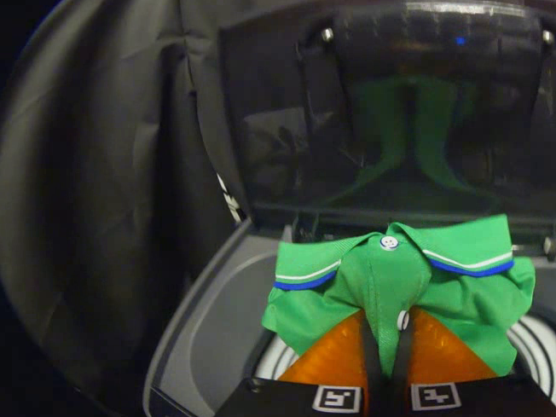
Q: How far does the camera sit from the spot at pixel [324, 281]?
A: 15.0 cm
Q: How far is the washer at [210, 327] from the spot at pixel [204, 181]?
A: 58.5 cm
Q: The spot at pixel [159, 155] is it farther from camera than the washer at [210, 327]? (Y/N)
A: Y
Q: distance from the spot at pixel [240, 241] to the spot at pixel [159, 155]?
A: 50.5 cm
